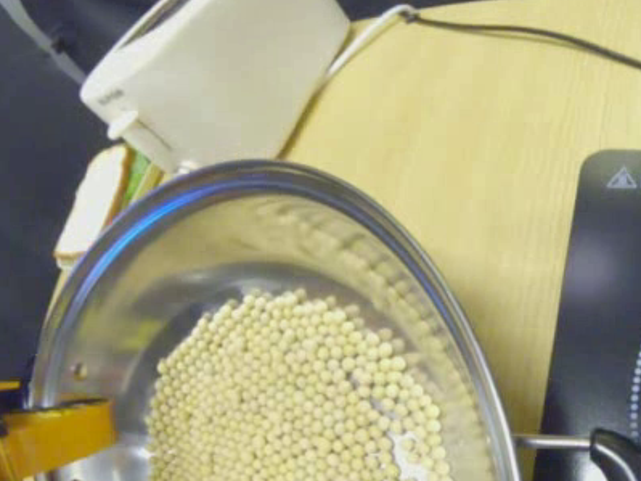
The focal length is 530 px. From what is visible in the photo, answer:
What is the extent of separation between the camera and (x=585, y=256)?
20.3 cm

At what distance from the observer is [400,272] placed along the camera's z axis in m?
0.19

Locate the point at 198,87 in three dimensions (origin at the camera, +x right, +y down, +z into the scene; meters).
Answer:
(-0.104, -0.125, 0.371)

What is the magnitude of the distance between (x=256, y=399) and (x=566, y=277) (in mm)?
175

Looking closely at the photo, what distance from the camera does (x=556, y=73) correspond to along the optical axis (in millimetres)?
347

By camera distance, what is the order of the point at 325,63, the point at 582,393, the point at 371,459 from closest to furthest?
1. the point at 582,393
2. the point at 371,459
3. the point at 325,63

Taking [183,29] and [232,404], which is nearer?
[232,404]

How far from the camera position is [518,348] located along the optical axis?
0.25 metres

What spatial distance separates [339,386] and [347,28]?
42.6cm

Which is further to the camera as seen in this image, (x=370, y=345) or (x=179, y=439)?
(x=179, y=439)

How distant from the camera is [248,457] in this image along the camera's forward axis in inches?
10.12

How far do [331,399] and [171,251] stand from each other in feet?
0.39

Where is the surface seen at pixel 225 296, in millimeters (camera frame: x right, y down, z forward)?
(-56, 33, 295)

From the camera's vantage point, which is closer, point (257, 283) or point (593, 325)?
point (593, 325)

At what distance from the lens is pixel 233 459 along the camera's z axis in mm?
262

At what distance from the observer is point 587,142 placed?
29.7cm

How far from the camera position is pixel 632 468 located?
0.366 feet

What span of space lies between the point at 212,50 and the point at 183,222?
0.19 meters

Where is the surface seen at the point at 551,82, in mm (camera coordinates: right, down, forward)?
(158, -137, 344)

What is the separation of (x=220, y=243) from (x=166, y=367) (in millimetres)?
97

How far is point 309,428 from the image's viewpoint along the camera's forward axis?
244 mm

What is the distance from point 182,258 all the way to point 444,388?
158mm

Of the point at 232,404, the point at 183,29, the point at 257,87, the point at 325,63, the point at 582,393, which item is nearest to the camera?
the point at 582,393
